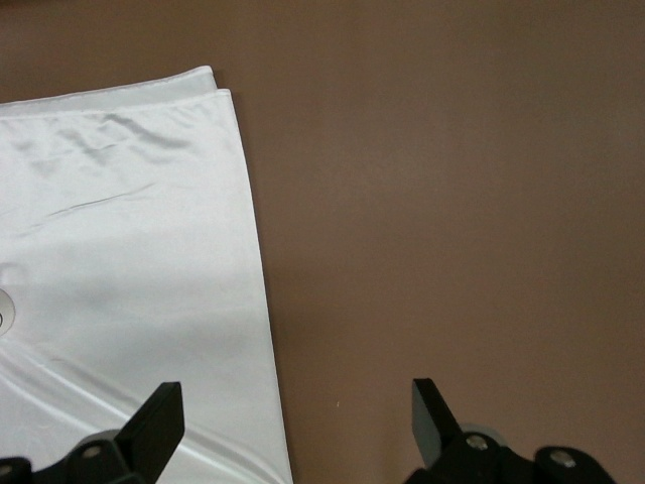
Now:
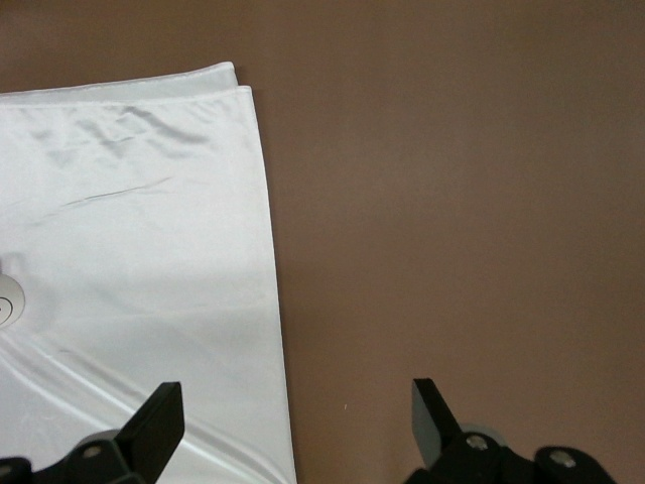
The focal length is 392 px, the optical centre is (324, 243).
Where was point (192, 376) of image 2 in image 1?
[185, 379]
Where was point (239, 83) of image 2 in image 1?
[218, 86]
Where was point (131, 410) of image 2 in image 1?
[125, 415]
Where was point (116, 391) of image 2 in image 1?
[109, 397]
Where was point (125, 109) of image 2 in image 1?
[106, 117]
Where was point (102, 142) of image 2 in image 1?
[85, 151]
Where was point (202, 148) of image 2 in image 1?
[184, 153]
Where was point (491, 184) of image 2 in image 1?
[473, 176]
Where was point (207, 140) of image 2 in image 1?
[188, 145]
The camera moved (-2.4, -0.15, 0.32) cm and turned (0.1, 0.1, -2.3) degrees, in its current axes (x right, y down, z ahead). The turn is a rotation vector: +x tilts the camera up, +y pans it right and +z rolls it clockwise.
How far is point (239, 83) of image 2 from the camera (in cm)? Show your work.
Same point in image 1: (218, 86)
Lens distortion: small
With the camera's turn undone = (218, 86) rotated by (-0.1, -0.1, 2.3) degrees = (224, 83)
Shift in x = 224 - 239 = -15 px
Pixels from centre = 224 - 324 = -100 px
Depth = (focal length · move right - pixels from centre · move ahead) / shift = (392 · (-2.4) - (-100) · 0.32) / (-15) = (-940.8 - (-32)) / (-15) = -908.8 / (-15) = 60.6 cm
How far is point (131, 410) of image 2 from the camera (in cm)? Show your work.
Same point in image 1: (125, 415)
Lens distortion: small
With the camera's turn undone = (125, 415) rotated by (-0.1, -0.1, 2.3) degrees = (117, 408)
Shift in x = 117 - 131 = -14 px
Pixels from centre = 117 - 324 = -207 px
Depth = (focal length · move right - pixels from centre · move ahead) / shift = (392 · (-2.4) - (-207) · 0.32) / (-14) = (-940.8 - (-66.24)) / (-14) = -874.56 / (-14) = 62.5 cm
